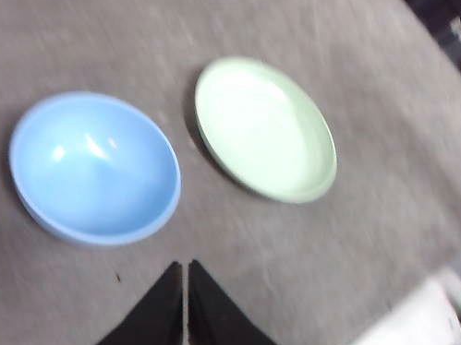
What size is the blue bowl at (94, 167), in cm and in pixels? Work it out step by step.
Physical span ≈ 13.9 cm
Edges: (9, 168), (179, 168)
Span in the image = 179 - 9 = 170 px
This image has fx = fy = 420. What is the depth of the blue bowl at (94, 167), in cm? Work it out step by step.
Distance = focal length × physical span / span in the image = 420 × 13.9 / 170 = 34.3 cm
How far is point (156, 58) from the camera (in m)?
0.49
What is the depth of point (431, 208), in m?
0.62
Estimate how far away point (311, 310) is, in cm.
42.5
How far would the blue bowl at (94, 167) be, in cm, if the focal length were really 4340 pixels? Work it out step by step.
Distance = focal length × physical span / span in the image = 4340 × 13.9 / 170 = 354.9 cm
